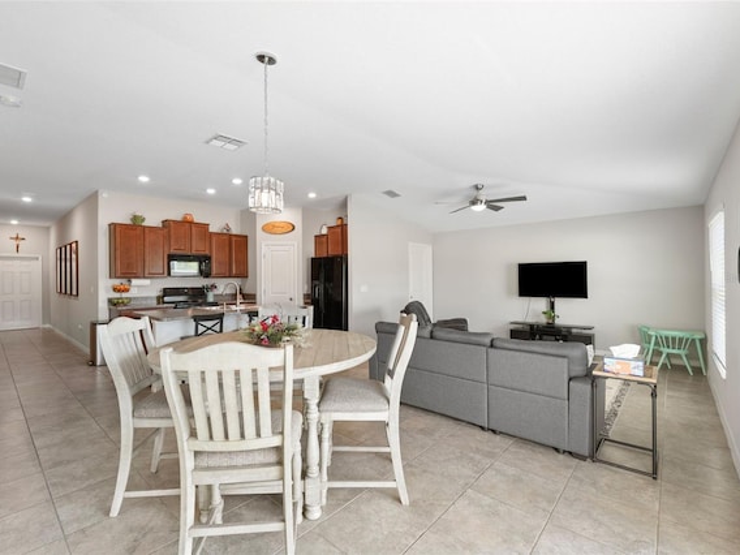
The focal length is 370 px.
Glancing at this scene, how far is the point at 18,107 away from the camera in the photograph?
9.64 feet

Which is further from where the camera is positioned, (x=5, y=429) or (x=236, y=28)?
(x=5, y=429)

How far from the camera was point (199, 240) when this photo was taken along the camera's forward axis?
6.63 meters

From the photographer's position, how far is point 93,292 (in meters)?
5.94

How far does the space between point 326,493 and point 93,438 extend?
2.14 m

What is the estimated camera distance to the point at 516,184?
5.39 metres

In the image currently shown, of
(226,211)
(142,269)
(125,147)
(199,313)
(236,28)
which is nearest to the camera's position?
(236,28)

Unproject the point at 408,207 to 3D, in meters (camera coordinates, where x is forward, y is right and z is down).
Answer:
(6.90, 0.69, -1.28)

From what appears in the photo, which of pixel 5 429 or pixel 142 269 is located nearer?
pixel 5 429

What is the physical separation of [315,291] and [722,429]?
18.0ft

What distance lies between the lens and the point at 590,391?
8.95 ft

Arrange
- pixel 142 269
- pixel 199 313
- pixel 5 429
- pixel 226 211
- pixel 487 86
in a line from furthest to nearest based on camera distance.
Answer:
1. pixel 226 211
2. pixel 142 269
3. pixel 199 313
4. pixel 5 429
5. pixel 487 86

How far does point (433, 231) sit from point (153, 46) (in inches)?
258

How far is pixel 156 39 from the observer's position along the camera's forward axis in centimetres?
212

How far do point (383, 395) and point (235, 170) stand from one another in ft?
11.9

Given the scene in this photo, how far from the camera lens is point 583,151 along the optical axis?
350 cm

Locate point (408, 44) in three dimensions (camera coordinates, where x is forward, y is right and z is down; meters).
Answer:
(2.08, 0.21, -1.28)

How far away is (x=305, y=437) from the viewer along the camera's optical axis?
2955 mm

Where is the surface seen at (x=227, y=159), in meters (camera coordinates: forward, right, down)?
(4.28, -1.66, -1.37)

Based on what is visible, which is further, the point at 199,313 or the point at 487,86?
the point at 199,313

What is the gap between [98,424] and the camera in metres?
3.24

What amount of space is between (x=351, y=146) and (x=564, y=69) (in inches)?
85.7

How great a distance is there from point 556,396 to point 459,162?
261 centimetres
